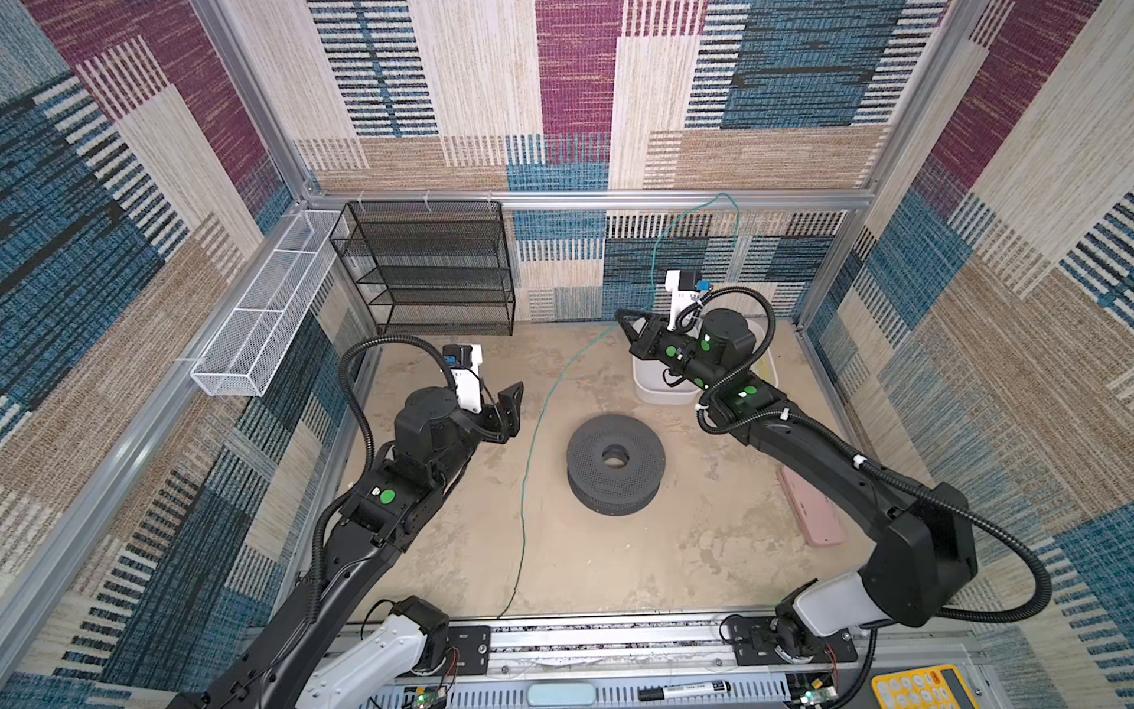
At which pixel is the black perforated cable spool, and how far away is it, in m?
(630, 488), 0.861 m
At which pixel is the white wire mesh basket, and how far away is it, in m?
(233, 363), 0.702 m
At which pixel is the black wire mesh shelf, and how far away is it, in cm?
(418, 268), 112.7 cm
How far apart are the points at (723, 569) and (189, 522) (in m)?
0.872
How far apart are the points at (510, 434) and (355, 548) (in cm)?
23.7
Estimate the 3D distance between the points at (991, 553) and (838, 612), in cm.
36.1
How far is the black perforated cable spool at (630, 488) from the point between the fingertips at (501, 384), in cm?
34.4
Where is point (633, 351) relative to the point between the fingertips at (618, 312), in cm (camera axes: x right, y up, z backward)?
1.6, -6.8, 6.9
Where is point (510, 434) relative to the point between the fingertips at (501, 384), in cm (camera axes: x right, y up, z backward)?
2.3, -6.8, 7.3
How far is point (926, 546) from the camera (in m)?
0.421
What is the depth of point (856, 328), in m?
1.065
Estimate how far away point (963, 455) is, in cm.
77.1
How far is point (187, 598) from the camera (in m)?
0.653
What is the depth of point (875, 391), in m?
0.996
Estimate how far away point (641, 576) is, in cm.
81.9
